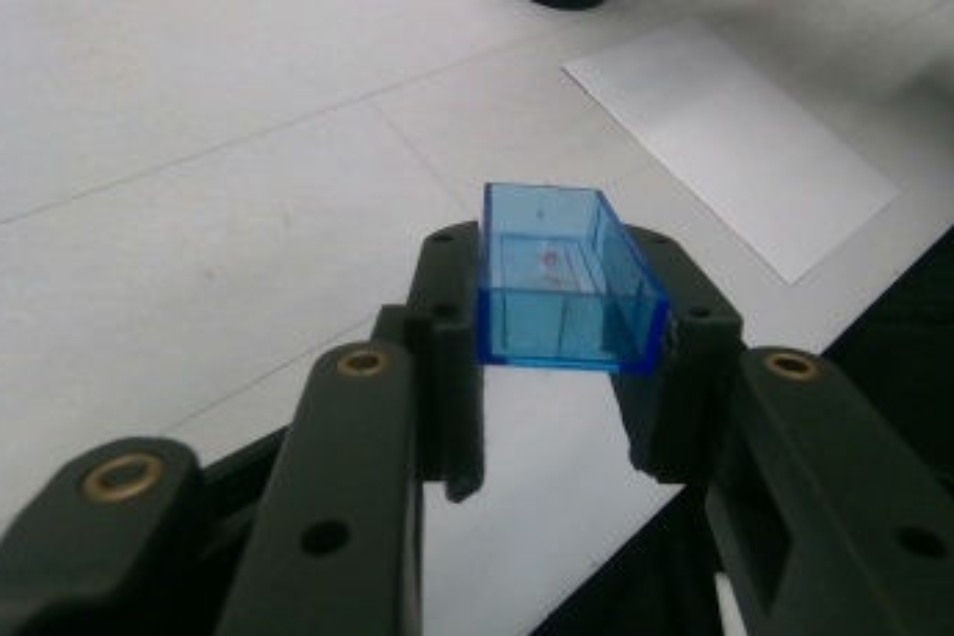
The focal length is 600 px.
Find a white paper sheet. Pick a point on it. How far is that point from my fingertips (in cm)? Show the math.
Where the fingertips would meet: at (530, 306), depth ≈ 10.8 cm
White paper sheet: at (789, 186), depth ≈ 28.5 cm
Ahead = object depth − fingertip depth = 28.5 − 10.8 = 17.7 cm
Right of the fingertips ≈ 13.2 cm
Down from the fingertips ≈ -6.5 cm
Straight-line distance = √(ahead² + right² + down²) = √(17.7² + 13.2² + (-6.5)²) = 23.0 cm
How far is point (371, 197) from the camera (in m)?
0.23
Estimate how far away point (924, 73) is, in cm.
36.6
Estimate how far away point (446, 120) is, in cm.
25.8
